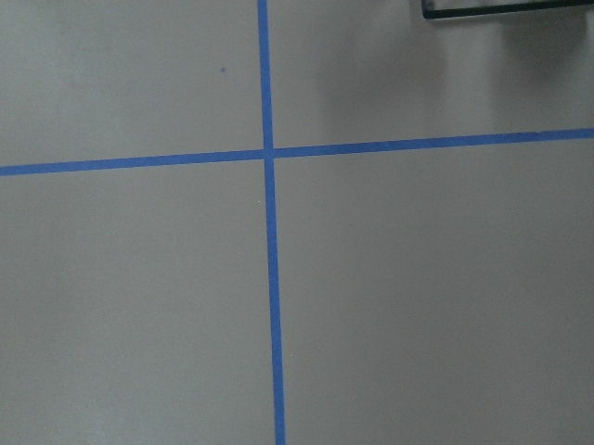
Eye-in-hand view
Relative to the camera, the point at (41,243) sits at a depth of 17.6 inches.
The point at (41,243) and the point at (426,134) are 16.2 inches apart.
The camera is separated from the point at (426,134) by 17.1 inches.
